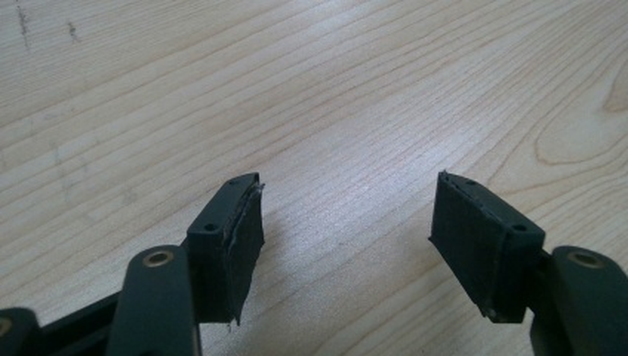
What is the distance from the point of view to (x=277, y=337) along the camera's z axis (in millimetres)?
101

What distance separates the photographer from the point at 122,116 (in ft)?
0.443

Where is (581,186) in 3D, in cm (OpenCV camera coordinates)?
(10.4, 0.3, 12.3)

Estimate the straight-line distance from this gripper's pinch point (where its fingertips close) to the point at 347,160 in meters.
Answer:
0.020

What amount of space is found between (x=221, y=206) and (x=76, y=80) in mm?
121

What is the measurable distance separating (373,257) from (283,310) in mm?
35

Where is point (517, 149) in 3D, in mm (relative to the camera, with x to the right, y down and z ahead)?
(83, -12, 129)

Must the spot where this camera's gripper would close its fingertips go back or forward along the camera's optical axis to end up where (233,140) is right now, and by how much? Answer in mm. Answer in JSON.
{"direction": "forward", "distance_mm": 18}

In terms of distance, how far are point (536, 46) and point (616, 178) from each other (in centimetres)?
7.0

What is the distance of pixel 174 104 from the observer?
13.8 cm

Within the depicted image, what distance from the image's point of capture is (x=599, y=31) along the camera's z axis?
0.511 feet

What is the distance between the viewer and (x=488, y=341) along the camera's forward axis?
10.0cm

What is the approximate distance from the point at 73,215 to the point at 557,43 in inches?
8.78

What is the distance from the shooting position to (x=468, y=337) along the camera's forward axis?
101 millimetres

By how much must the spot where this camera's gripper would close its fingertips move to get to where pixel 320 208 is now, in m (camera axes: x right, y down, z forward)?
(-0.008, 0.005, 0.006)

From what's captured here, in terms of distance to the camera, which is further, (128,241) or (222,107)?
(222,107)

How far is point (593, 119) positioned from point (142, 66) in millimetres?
200

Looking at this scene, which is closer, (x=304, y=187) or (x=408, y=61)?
(x=304, y=187)

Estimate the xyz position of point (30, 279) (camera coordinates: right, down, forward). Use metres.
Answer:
(-0.096, 0.035, 0.108)

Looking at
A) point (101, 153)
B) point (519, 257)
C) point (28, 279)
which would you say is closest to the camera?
point (519, 257)

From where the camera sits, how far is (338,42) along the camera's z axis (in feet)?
0.500

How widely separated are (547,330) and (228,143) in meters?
0.113

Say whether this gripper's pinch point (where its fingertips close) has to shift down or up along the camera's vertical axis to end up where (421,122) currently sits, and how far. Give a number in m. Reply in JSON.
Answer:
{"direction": "up", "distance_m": 0.030}

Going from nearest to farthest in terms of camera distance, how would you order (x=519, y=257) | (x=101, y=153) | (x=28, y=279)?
(x=519, y=257)
(x=28, y=279)
(x=101, y=153)

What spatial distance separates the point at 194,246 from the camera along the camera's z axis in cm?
6.5

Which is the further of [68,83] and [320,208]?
[68,83]

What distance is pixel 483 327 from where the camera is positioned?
0.102 meters
